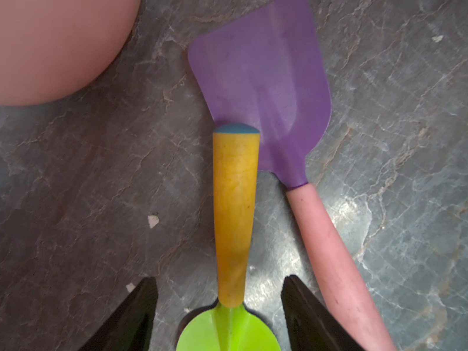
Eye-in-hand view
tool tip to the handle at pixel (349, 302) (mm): 72
